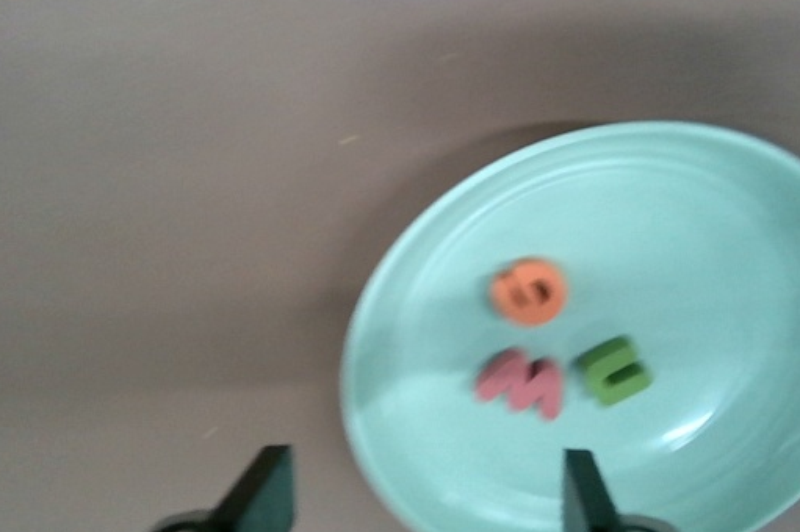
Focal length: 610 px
Measured against the claw, the blue plate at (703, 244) lies right.
The axial distance from the jaws to the blue plate is 64 mm.
